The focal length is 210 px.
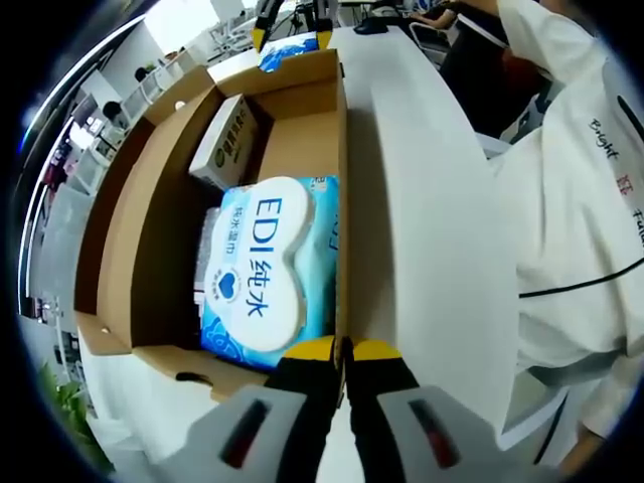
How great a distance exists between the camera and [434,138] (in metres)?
0.20

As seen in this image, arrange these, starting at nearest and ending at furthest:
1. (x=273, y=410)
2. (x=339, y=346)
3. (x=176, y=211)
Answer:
(x=273, y=410)
(x=339, y=346)
(x=176, y=211)

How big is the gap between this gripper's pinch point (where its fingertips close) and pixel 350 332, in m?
0.04

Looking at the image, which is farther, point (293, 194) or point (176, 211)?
point (176, 211)

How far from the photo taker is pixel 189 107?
167mm

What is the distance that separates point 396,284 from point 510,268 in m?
0.12

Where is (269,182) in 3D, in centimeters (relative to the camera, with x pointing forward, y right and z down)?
(13.6, -4.5, -4.3)

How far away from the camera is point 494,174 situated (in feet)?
0.58

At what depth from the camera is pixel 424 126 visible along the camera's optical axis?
20.8cm

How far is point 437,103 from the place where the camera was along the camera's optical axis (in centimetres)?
21.9

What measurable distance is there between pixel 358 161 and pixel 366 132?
0.151 feet

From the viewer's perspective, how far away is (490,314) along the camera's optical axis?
14.2cm

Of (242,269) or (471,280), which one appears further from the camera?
(471,280)

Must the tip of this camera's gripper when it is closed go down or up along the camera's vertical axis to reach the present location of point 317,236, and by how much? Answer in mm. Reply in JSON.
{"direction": "up", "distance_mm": 56}

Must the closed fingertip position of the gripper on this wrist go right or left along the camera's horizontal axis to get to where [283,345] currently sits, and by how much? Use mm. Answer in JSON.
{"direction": "left", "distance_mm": 26}

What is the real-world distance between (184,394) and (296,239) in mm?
242

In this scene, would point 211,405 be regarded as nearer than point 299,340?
No

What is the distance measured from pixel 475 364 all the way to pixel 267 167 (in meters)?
0.29

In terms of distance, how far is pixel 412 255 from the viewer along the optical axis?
0.557ft

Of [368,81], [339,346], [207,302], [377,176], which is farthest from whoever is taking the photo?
[368,81]

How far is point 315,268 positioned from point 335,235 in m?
0.03

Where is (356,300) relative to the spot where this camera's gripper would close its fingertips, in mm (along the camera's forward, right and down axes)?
(42, 20, -7)

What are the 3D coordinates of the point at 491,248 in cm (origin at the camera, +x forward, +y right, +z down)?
(15.8, 14.5, 0.2)

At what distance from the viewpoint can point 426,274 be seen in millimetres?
163

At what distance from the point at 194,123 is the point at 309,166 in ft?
0.45

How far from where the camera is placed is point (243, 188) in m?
0.15

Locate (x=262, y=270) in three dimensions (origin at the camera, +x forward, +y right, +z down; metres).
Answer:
(0.117, -0.042, 0.014)
